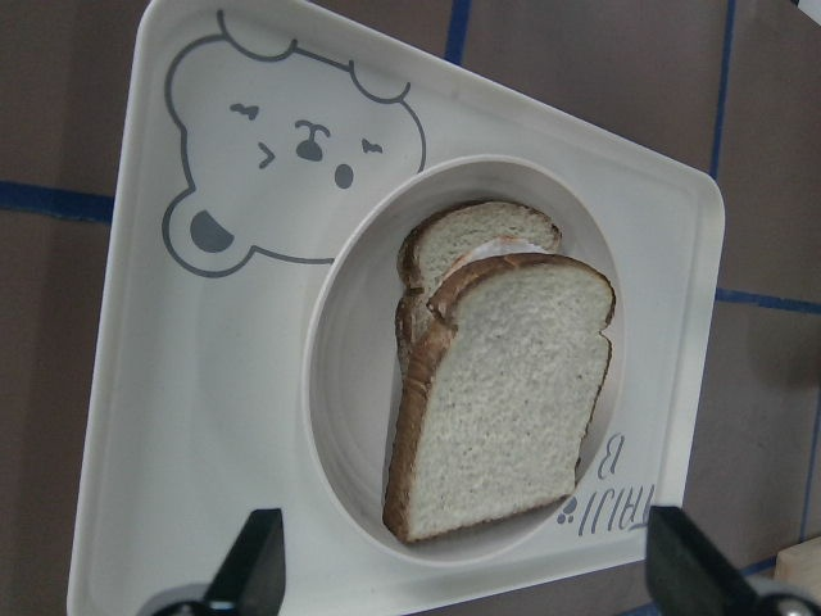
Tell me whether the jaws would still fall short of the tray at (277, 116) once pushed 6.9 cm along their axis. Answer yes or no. yes
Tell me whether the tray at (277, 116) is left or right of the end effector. left
